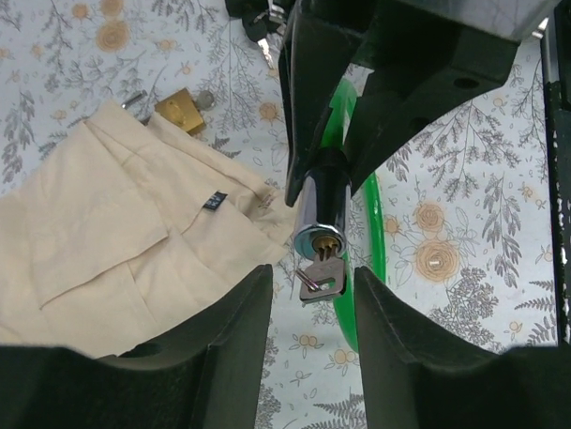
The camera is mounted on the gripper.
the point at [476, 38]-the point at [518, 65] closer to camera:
The point at [476, 38]
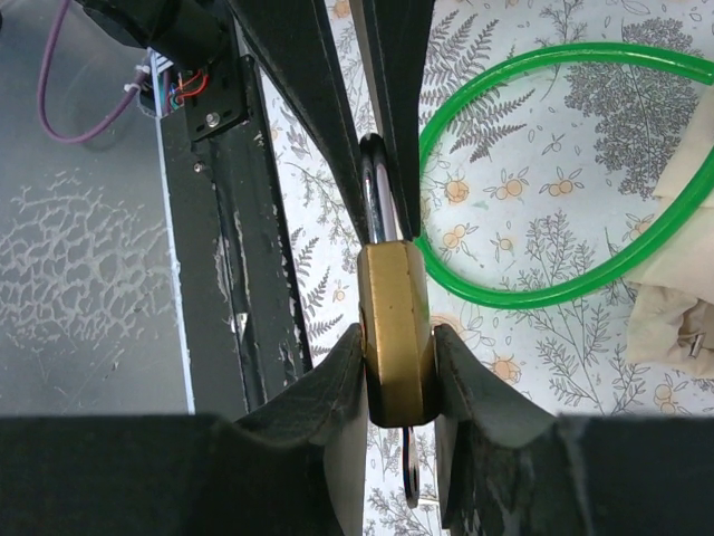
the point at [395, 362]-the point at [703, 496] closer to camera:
The point at [703, 496]
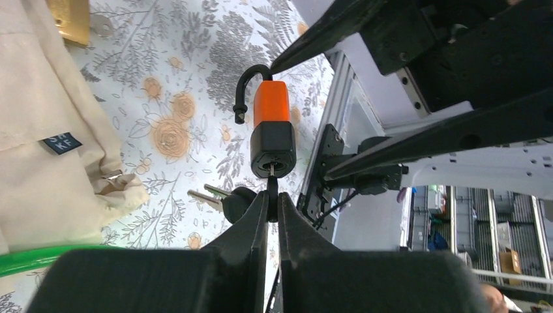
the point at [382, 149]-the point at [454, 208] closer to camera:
The point at [382, 149]
